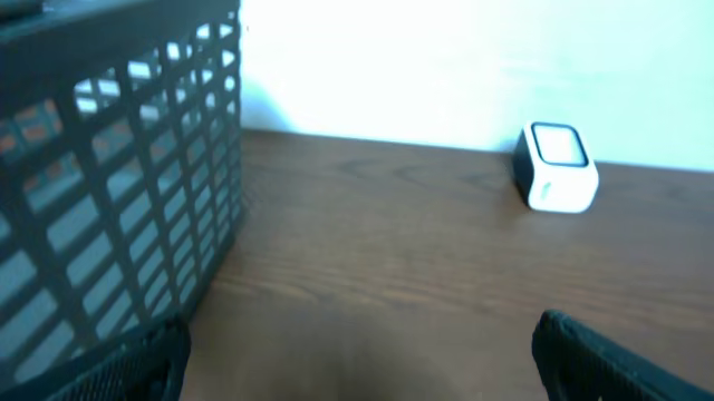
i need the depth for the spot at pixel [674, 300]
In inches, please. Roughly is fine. 16 in or so.
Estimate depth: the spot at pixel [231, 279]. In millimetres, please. Estimated at 375 mm.
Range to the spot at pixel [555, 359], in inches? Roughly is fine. Close to 3 in.
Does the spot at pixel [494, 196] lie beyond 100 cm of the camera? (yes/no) No
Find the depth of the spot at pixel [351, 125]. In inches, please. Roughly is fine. Estimated at 25 in.
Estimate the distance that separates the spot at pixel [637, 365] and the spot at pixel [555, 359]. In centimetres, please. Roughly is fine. approx 2 cm
